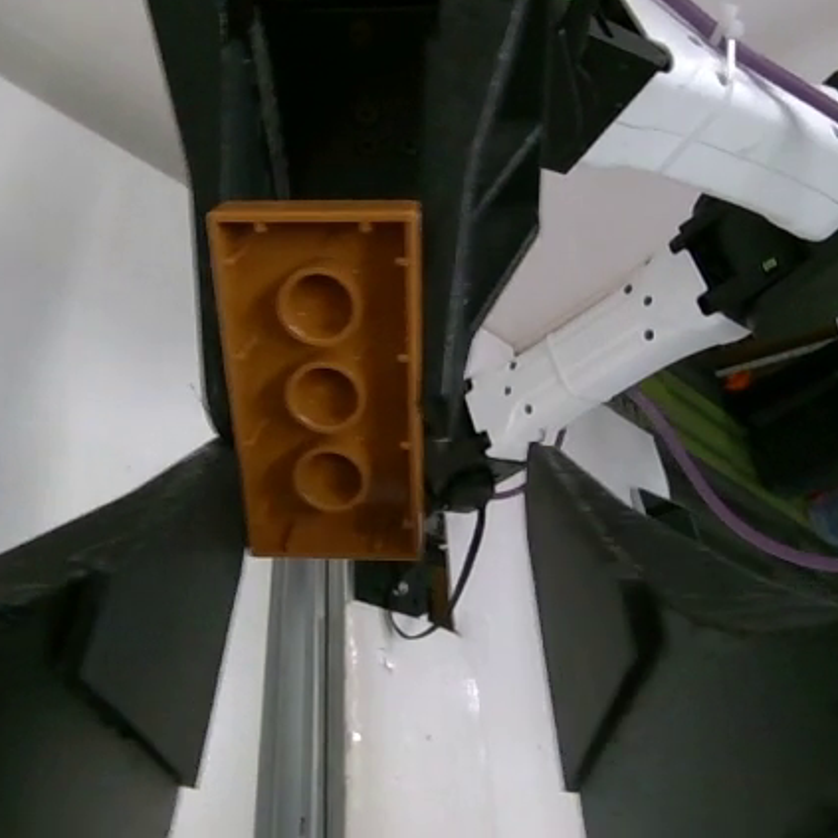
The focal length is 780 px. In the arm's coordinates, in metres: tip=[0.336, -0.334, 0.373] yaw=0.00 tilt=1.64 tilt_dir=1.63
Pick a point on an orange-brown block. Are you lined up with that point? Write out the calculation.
Orange-brown block: at (317, 278)
Where the gripper would land if lowered vertically: (384, 456)
Error right in the image: about -0.033 m
Error up in the image: about 0.005 m
Image right, in the arm's axes = (cos(yaw), sin(yaw)) = (cos(0.00), sin(0.00)) = (1.000, 0.000)
Image up, in the arm's axes = (-sin(yaw), cos(yaw)) = (0.000, 1.000)
Move = error right * image right + error up * image up = -0.033 * (1.000, 0.000) + 0.005 * (0.000, 1.000) = (-0.033, 0.005) m
Target = tip + move = (0.336, -0.334) + (-0.033, 0.005) = (0.303, -0.329) m
Distance to move = sqrt((-0.033)^2 + 0.005^2) = 0.033 m
Lined up (within 0.02 m)? 0.033 >= 0.02, so no
